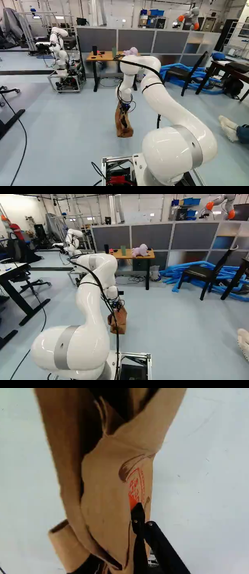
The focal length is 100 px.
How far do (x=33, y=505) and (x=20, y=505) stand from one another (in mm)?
86

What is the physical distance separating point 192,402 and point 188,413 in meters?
0.045

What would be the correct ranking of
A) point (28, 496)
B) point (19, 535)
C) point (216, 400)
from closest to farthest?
point (216, 400) < point (28, 496) < point (19, 535)

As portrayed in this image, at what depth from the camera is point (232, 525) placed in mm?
561

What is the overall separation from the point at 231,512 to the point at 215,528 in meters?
0.140

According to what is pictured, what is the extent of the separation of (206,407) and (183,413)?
10.6cm

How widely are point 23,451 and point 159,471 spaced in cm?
70.2

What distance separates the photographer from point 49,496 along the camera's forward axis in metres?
0.559

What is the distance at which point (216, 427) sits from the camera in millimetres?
431

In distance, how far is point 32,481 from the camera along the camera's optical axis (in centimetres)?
54.2

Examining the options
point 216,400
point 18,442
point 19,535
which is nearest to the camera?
point 216,400

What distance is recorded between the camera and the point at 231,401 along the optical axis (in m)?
0.398

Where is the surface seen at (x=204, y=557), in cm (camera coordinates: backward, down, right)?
(-63.2, 54.8, 57.2)

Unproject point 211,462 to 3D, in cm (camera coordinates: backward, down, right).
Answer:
(-47.3, -9.7, 44.4)

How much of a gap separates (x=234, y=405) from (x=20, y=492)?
1184 mm

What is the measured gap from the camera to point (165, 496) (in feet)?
1.743

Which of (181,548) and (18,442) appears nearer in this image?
(18,442)

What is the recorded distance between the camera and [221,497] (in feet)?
1.700

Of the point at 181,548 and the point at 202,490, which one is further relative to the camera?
the point at 181,548

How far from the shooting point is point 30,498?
0.571m

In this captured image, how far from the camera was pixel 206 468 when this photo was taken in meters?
0.482

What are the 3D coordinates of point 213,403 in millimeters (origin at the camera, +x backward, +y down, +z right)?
(-407, -346, 395)

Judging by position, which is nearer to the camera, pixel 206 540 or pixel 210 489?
pixel 210 489
